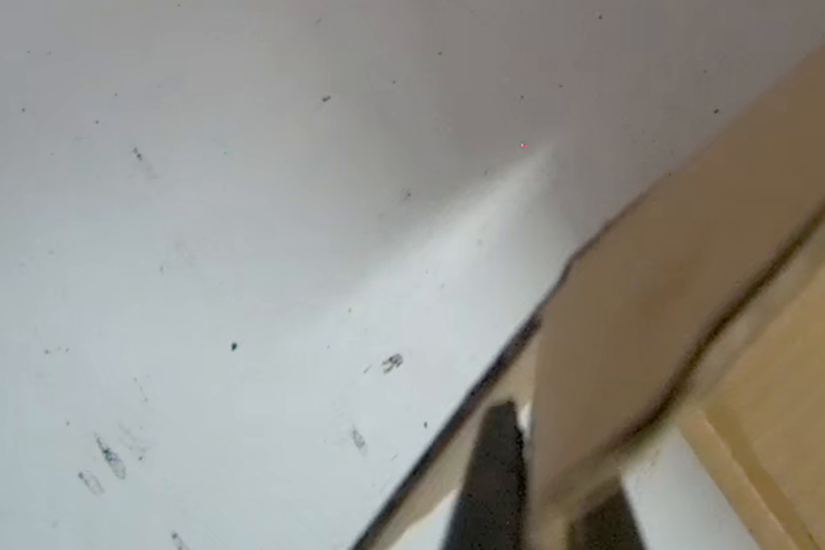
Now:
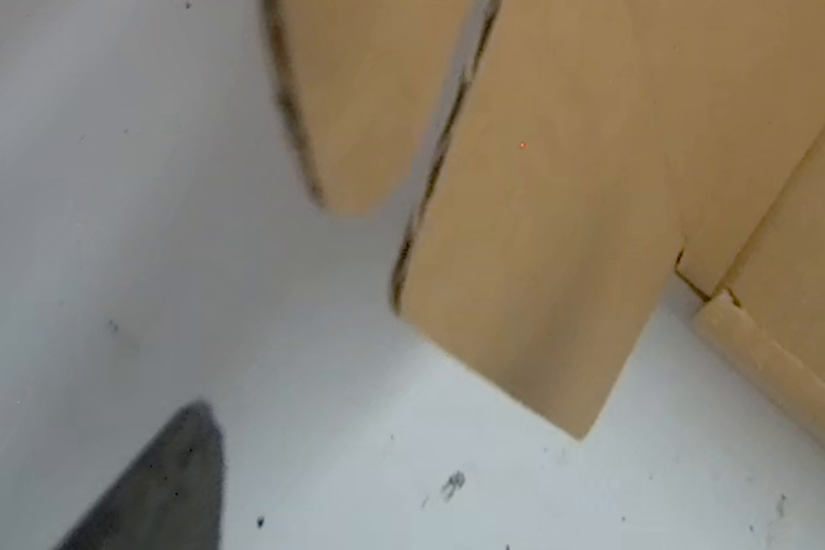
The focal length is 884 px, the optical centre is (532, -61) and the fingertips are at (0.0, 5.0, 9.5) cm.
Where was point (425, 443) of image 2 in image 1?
[377, 324]
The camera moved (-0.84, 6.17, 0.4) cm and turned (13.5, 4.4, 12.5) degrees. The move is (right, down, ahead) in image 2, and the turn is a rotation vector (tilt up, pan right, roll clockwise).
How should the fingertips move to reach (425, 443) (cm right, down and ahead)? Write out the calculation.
Match in image 1: (377, 324)
Lens distortion: small
With the camera's turn undone = (377, 324) rotated by (-13.5, -4.4, -12.5) degrees = (404, 652)
Shift in y = 652 - 443 = 209 px
Pixels from centre = 652 - (-61) = 713 px
Depth = (focal length · move down - pixels from centre · move ahead) / shift = (884 · 6.17 - 713 · 0.4) / 209 = (5454.28 - 285.2) / 209 = 5169.08 / 209 = 24.7 cm
Right of the camera ≈ -3.0 cm
Down from the camera ≈ 13.2 cm
Offset = (right, down, depth) - fingertips = (-3.0, 13.2, 24.7) - (0.0, 5.0, 9.5) = (-3.0, 8.2, 15.2) cm
Would closing now pinch that exact spot? no
